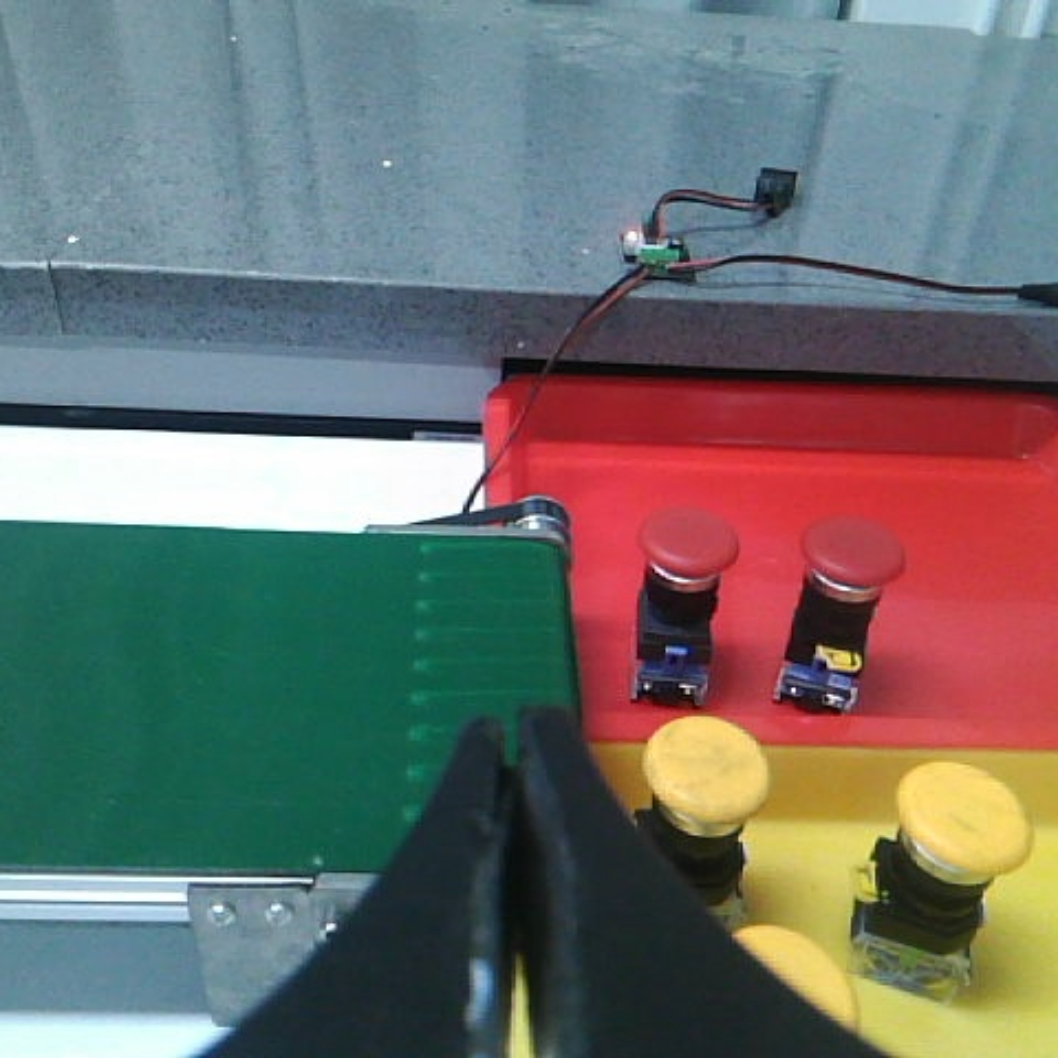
is the yellow button located at (704, 770) down or up from the red button located at (684, 541) in the frame
(A) down
(B) up
Answer: (A) down
From the viewpoint of the camera, is the red button located at (684, 541) to the right or left of the red tray located at (1048, 622)?
(A) left
(B) right
Answer: (A) left
To be at the red tray located at (1048, 622), must the yellow button located at (704, 770) go farther from the camera or closer to it?
(A) closer
(B) farther
Answer: (B) farther
